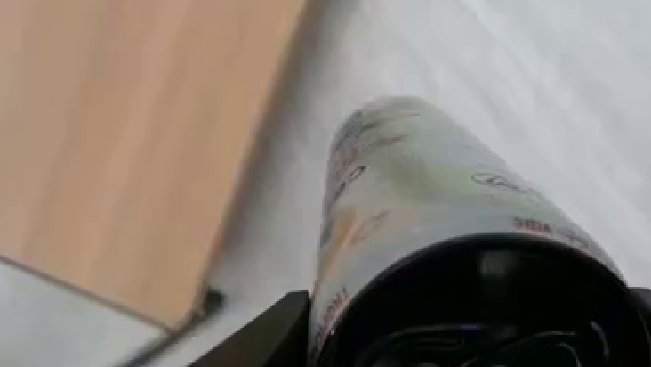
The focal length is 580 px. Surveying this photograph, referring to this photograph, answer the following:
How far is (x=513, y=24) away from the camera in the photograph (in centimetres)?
27.9

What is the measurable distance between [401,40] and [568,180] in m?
0.11

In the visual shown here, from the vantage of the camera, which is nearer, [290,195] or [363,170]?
[363,170]

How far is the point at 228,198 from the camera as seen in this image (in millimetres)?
262

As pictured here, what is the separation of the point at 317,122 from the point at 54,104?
0.12m

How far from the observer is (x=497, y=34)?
28.1 cm

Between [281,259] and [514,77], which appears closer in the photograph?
[514,77]

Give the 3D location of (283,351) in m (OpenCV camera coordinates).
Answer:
(-0.006, 0.025, 0.086)

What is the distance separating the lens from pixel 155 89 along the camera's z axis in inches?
10.53

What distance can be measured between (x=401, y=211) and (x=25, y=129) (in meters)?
0.23

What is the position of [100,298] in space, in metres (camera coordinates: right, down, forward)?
(-0.101, 0.053, 0.275)

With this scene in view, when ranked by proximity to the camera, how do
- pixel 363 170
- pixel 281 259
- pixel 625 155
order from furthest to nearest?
pixel 281 259 → pixel 625 155 → pixel 363 170

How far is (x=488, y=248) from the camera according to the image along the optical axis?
0.08 meters

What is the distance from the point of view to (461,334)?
84 mm

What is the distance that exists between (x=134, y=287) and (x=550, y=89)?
0.714 ft

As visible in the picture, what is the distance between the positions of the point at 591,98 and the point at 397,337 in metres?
0.23

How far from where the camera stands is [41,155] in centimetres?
27.8

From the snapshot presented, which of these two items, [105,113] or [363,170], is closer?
[363,170]

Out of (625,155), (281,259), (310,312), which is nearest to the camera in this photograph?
(310,312)

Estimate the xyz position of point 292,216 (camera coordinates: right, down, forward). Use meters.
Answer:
(-0.016, 0.017, 0.303)

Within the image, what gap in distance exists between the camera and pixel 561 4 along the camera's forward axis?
0.902ft

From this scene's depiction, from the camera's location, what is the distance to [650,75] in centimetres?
26.6

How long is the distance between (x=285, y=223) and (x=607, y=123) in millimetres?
170
